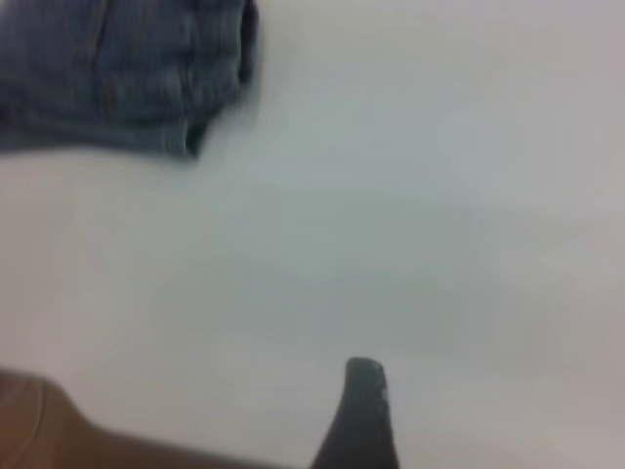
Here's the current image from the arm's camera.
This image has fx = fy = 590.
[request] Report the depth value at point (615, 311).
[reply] Looks like 40.6 cm.
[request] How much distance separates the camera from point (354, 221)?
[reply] It's about 45.8 cm away.
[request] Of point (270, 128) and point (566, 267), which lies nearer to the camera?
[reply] Point (566, 267) is nearer.
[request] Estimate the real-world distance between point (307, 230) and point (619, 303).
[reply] Looks like 22.4 cm.
